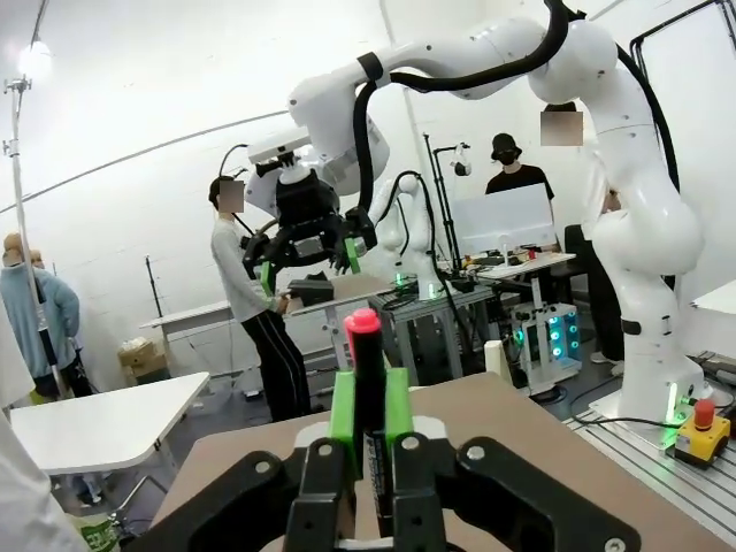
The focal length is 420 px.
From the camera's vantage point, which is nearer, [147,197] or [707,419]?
[707,419]

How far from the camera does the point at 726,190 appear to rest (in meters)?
2.147

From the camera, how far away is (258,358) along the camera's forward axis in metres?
3.892

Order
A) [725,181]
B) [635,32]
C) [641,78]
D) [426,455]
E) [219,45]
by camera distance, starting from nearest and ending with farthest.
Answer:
[426,455] < [641,78] < [725,181] < [635,32] < [219,45]

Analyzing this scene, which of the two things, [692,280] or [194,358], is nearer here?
[692,280]

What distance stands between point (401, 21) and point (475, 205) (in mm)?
2754

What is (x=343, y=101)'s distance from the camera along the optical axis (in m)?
0.527

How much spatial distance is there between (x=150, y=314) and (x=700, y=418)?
4.319 meters

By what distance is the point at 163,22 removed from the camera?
3.482m

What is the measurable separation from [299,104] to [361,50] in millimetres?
4096

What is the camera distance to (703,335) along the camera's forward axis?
84.6 centimetres

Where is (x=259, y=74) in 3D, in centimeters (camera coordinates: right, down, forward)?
(-114.4, -216.7, 377.3)

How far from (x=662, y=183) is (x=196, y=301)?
4.009 m

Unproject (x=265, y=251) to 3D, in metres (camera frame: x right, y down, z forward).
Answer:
(-0.122, -0.041, 0.465)

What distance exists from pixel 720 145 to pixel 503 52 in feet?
9.327

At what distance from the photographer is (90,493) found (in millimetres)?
2032

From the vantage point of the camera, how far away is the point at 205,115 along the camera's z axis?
146.55 inches

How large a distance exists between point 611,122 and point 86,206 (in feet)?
14.873

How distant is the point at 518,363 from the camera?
2626 millimetres

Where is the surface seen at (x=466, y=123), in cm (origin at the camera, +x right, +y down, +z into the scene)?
(101.2, -174.4, 415.8)

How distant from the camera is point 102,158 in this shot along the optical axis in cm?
355.2

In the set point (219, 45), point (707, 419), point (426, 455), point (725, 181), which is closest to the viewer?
point (426, 455)
